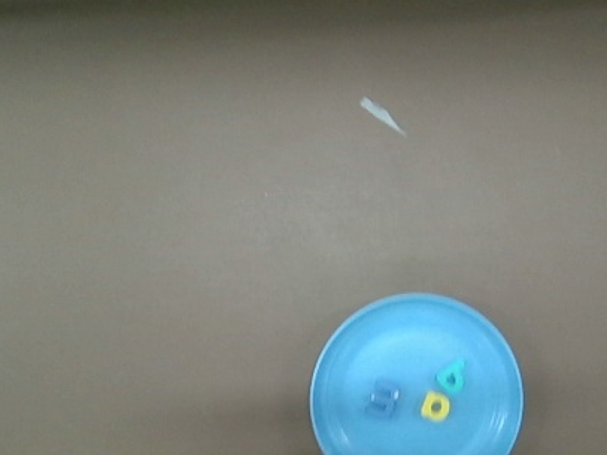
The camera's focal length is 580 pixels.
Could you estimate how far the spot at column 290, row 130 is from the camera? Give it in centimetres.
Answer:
57.7 cm.
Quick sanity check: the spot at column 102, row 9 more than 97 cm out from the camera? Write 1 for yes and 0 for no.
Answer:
0
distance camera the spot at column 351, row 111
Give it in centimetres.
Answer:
About 57.3 cm.
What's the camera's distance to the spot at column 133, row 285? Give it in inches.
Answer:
Close to 22.7 in.
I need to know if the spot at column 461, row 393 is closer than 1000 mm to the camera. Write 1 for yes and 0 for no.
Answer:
1
